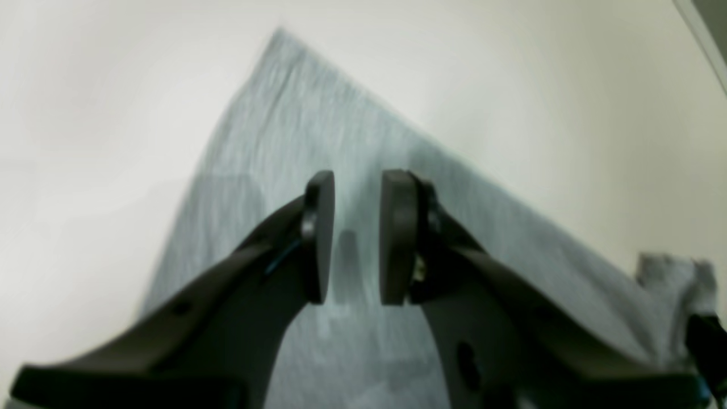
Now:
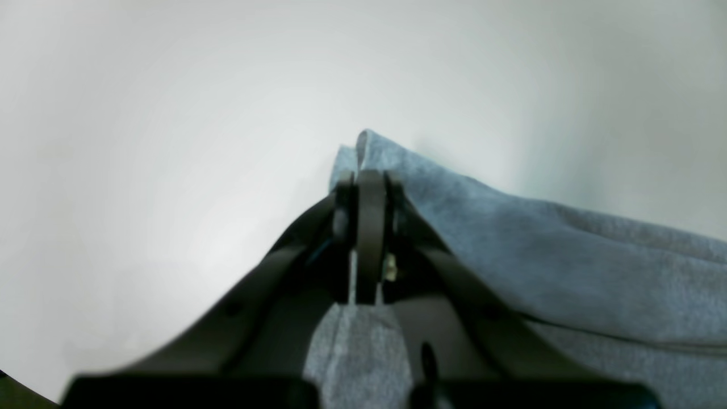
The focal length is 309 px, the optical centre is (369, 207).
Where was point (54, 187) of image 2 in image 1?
out of view
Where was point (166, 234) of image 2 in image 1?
out of view
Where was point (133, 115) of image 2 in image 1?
out of view
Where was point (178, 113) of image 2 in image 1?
out of view
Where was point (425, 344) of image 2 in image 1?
on the gripper
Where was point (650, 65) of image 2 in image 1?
[487, 222]
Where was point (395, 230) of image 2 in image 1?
on the gripper
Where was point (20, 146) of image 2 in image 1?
out of view
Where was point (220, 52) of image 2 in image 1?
out of view
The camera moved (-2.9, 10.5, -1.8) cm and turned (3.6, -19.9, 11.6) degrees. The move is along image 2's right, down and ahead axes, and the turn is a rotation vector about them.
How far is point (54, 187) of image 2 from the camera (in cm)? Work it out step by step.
Match in image 1: out of view, so can't triangulate
Depth by eye ≈ 21.3 cm
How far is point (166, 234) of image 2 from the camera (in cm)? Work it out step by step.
Match in image 1: out of view, so can't triangulate
Depth by eye ≈ 21.1 cm
